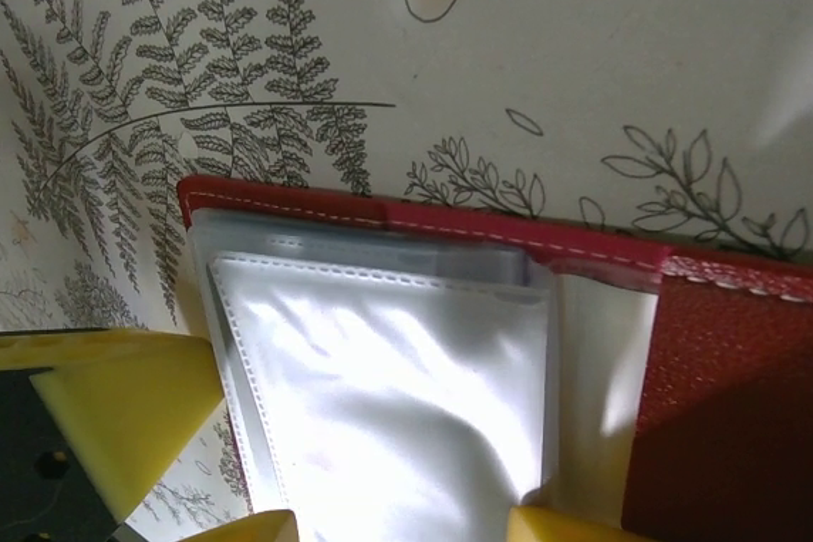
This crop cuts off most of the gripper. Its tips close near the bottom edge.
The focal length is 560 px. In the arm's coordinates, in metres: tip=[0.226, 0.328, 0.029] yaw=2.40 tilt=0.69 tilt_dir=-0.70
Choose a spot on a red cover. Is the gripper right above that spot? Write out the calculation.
Red cover: at (744, 394)
Spot straight below the gripper: (451, 489)
Error right in the picture ≈ 0.039 m
Error up in the picture ≈ 0.037 m
Picture right, in the arm's axes = (cos(yaw), sin(yaw)) = (cos(2.40), sin(2.40)) = (-0.737, 0.675)
Picture up, in the arm's axes = (-sin(yaw), cos(yaw)) = (-0.675, -0.737)
Move = error right × picture right + error up × picture up = 0.039 × (-0.737, 0.675) + 0.037 × (-0.675, -0.737) = (-0.054, -0.001) m
Target = tip + move = (0.226, 0.328) + (-0.054, -0.001) = (0.172, 0.327) m
Distance to move = √((-0.054)² + (-0.001)²) = 0.054 m
Lined up (within 0.02 m)? 0.054 ≥ 0.02, so no
